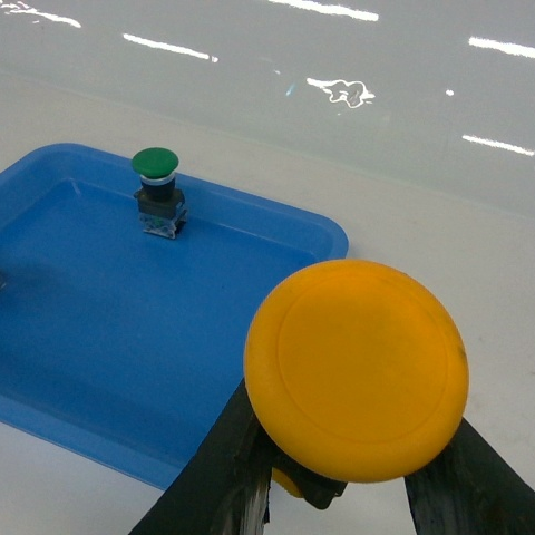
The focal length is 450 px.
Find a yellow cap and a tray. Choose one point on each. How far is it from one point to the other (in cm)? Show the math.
Yellow cap: at (357, 362), depth ≈ 7.2 cm
Tray: at (104, 351), depth ≈ 32.9 cm
Offset in the image plane ≈ 15.4 cm
Depth offset = 32.9 − 7.2 = 25.7 cm
Distance = √(offset in the image plane² + depth offset²) = √(15.4² + 25.7²) = 30.0 cm
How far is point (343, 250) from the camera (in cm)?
38.4
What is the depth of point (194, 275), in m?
0.387
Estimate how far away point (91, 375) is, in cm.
31.5
